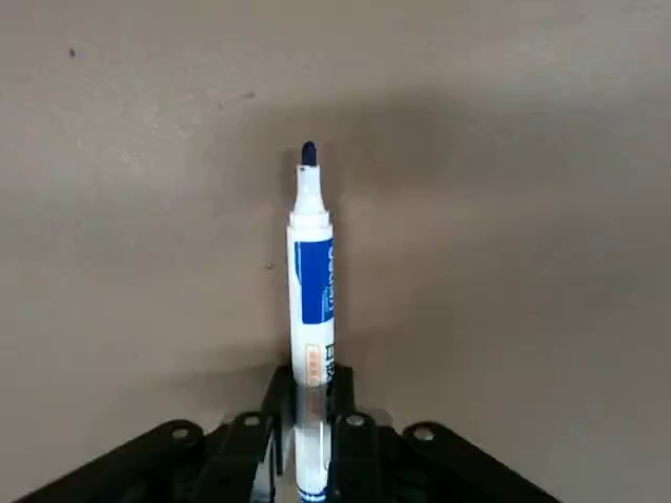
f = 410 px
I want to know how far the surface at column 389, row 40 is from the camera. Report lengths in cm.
12.5 centimeters
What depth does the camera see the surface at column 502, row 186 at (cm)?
13.8 centimeters
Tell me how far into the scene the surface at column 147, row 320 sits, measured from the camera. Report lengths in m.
0.147 meters
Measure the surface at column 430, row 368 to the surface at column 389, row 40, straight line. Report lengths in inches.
4.5 inches
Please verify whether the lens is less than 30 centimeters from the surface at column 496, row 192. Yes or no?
yes
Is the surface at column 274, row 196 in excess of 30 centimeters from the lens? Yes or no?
no
